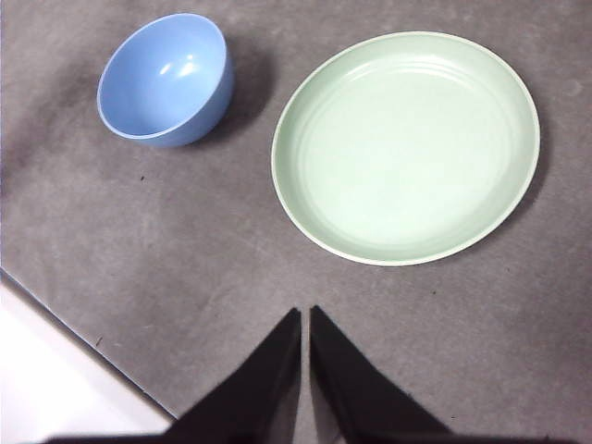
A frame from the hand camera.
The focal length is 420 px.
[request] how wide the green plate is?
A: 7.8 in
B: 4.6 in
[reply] A
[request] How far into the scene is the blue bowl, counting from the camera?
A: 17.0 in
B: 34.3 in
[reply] A
